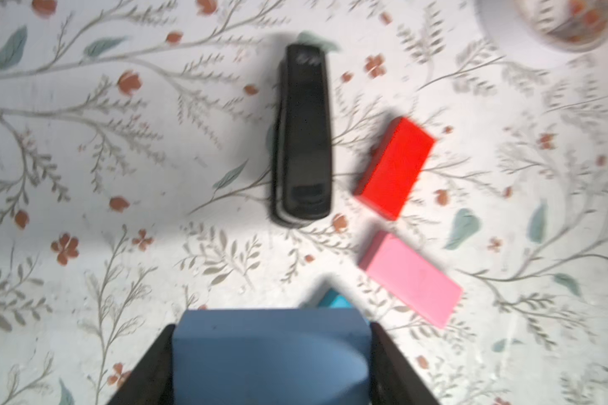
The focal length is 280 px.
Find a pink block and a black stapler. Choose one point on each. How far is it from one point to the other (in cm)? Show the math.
Pink block: at (393, 265), depth ≈ 17.8 cm
Black stapler: at (303, 154), depth ≈ 14.7 cm
Difference across the image ≈ 8.7 cm
Depth difference = 17.8 - 14.7 = 3.1 cm
Total distance = √(difference across the image² + depth difference²) = √(8.7² + 3.1²) = 9.2 cm
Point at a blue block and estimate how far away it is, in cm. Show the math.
Position in the image: (264, 366)
Opposite edges: (173, 368), (369, 365)
Size in pixels = √((369 - 173)² + (368 - 365)²) = 196 px
Physical size ≈ 5.8 cm
Depth = focal length × physical size / size in pixels = 280 × 5.8 / 196 = 8.3 cm
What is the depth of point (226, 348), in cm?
8.3
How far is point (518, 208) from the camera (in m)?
0.206
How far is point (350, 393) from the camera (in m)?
0.085
